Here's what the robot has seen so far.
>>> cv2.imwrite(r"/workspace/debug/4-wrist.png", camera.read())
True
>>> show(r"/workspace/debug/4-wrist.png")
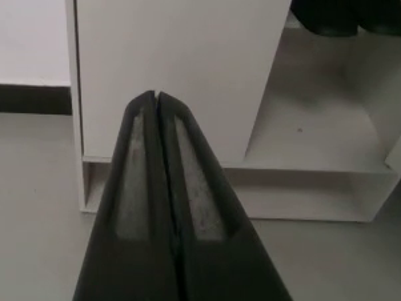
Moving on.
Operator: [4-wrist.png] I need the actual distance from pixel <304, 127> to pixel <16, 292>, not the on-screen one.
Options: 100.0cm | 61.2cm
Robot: 61.2cm
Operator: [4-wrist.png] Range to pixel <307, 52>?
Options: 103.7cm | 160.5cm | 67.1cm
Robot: 103.7cm
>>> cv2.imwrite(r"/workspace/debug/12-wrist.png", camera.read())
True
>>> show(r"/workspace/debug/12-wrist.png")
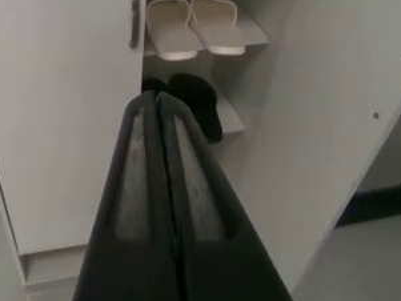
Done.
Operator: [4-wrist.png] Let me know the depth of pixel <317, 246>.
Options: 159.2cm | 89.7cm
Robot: 89.7cm
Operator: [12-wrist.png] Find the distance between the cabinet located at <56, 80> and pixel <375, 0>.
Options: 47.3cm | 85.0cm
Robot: 47.3cm
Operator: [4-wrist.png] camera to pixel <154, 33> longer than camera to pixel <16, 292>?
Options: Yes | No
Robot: No
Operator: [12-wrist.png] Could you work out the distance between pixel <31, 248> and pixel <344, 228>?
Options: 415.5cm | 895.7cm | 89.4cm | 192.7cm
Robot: 89.4cm
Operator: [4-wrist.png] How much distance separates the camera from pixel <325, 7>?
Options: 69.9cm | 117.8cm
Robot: 69.9cm
